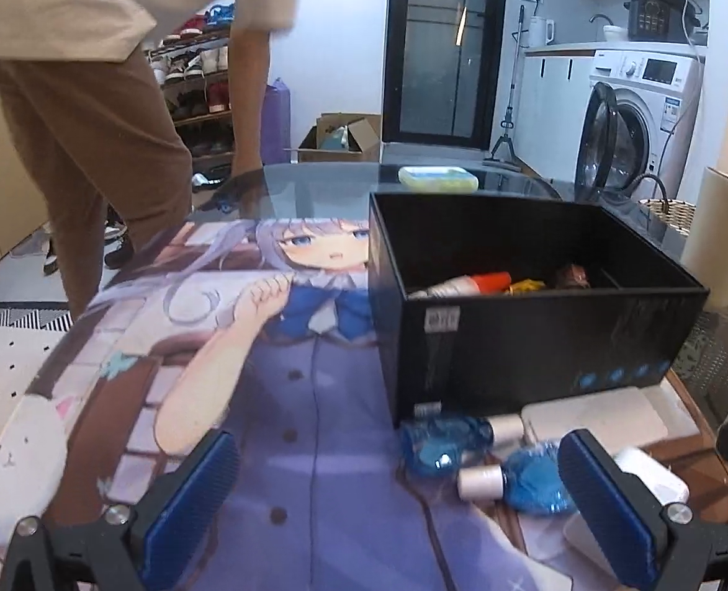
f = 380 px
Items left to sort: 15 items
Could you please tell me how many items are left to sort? 15 items
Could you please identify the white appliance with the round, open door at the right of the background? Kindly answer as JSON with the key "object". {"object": "washing machine"}
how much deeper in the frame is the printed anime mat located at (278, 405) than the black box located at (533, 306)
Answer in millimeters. 46 millimetres
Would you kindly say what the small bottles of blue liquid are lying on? The small bottles of blue liquid are lying on the mat with the printed anime character.
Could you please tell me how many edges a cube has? 12 edges
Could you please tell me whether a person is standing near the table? Yes, a person is standing near the table.
